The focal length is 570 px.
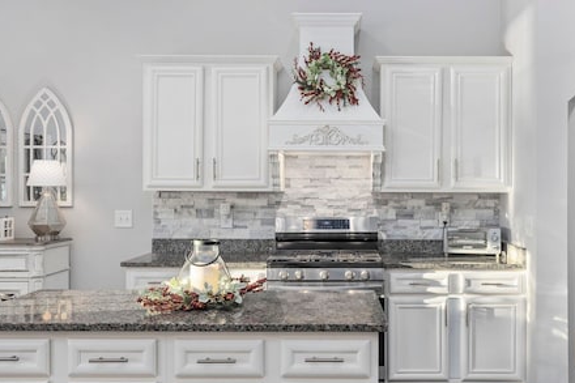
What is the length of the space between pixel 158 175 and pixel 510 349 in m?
2.78

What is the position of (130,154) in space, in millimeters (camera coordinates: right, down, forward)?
(-1263, -295, 4702)

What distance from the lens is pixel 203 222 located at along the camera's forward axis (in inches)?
183

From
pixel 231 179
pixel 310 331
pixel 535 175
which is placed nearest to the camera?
pixel 310 331

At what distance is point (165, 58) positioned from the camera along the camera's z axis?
422 centimetres

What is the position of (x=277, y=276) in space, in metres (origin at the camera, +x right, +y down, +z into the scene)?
(-0.06, 0.57, 3.86)

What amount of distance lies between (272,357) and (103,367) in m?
0.65

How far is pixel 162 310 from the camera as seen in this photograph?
7.65ft

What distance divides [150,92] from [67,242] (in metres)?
1.39

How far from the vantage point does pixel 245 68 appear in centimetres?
421

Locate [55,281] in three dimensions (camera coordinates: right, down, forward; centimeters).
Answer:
(-178, 69, 452)

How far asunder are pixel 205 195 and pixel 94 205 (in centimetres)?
90

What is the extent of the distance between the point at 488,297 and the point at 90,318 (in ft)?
8.63

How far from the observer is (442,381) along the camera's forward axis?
12.6 ft

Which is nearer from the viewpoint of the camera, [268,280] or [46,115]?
[268,280]

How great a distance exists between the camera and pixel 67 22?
4.73 m

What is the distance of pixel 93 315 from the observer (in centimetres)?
233

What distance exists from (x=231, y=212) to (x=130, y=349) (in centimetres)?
243

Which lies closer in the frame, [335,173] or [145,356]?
[145,356]

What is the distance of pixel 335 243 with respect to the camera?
176 inches

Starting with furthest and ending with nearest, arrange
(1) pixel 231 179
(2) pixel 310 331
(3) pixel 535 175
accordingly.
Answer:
1. (1) pixel 231 179
2. (3) pixel 535 175
3. (2) pixel 310 331

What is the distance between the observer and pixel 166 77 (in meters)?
4.25

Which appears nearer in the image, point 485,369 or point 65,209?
point 485,369
